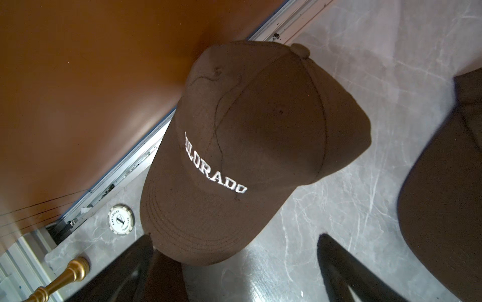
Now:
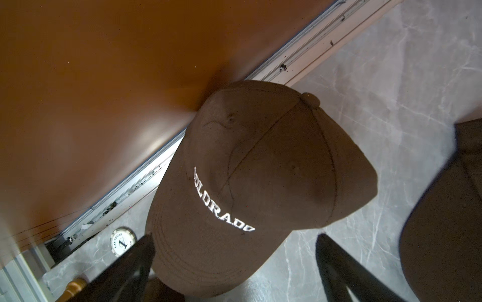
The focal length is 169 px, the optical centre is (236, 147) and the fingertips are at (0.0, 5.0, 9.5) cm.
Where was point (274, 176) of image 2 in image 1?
[262, 124]
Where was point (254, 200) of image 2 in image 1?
[243, 151]
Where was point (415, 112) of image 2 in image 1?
[413, 68]
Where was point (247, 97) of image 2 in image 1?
[234, 50]
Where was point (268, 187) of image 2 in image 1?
[257, 136]
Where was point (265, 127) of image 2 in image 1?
[251, 75]
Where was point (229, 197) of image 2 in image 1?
[218, 151]
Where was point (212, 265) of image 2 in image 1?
[208, 233]
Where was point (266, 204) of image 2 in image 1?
[256, 155]
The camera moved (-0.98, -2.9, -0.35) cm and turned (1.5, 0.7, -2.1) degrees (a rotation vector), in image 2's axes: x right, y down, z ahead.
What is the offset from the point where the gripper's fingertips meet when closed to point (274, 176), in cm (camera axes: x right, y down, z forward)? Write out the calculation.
Same point in image 1: (262, 124)
Lens distortion: small
With the camera's turn undone = (262, 124) rotated by (-1.5, -0.7, 2.1) degrees = (261, 129)
Disparity in y = 129 − 176 = -47 px
Pixels from centre = 129 − 147 = -18 px
Depth = (focal length × move down − pixels from centre × move ahead) / disparity = (169 × (-2.9) − (-18) × (-0.35)) / (-47) = (-490.1 − 6.3) / (-47) = -496.4 / (-47) = 10.6 cm
Right of the camera = (x − centre x) × depth / focal length = (274 − 236) × 10.6 / 169 = 2.4 cm
Down from the camera = (y − centre y) × depth / focal length = (176 − 147) × 10.6 / 169 = 1.8 cm
Offset = (right, down, depth) − fingertips = (2.4, 1.8, 10.6) − (0.0, 5.0, 9.5) = (2.4, -3.2, 1.1) cm
Between the fingers? no
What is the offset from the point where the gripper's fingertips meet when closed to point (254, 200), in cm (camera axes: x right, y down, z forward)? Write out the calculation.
Same point in image 1: (243, 151)
Lens distortion: small
With the camera's turn undone = (243, 151) rotated by (-1.5, -0.7, 2.1) degrees = (241, 156)
Disparity in y = 156 − 200 = -44 px
Pixels from centre = 156 − 147 = 9 px
Depth = (focal length × move down − pixels from centre × move ahead) / disparity = (169 × (-2.9) − 9 × (-0.35)) / (-44) = (-490.1 − (-3.15)) / (-44) = -486.95 / (-44) = 11.1 cm
Right of the camera ≈ 1.2 cm
Down from the camera ≈ 3.2 cm
Offset = (right, down, depth) − fingertips = (1.2, 3.2, 11.1) − (0.0, 5.0, 9.5) = (1.2, -1.8, 1.6) cm
Between the fingers? no
